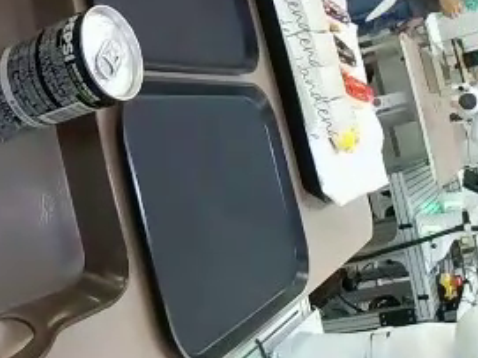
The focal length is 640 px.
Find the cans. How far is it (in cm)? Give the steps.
Pixel: (41, 80)
Edge pixels: (28, 39), (58, 124)
Size in pixels = √((58 − 28)² + (124 − 39)²) = 90 px
True size ≈ 4.8 cm
Depth = focal length × true size ÷ size in pixels = 640 × 4.8 ÷ 90 = 34.1 cm
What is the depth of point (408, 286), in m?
2.77
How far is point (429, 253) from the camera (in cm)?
274.2
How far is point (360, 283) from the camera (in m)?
2.96
